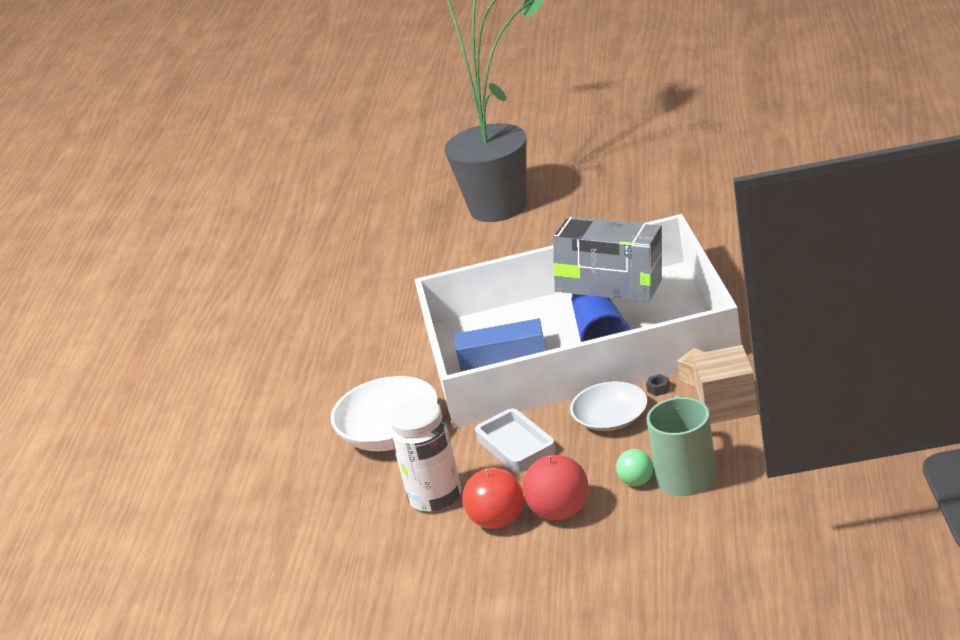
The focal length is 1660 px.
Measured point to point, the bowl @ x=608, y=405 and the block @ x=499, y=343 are 0.19 meters apart.
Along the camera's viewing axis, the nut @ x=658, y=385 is 2.07 meters out.
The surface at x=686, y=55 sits 2.91 meters from the camera.
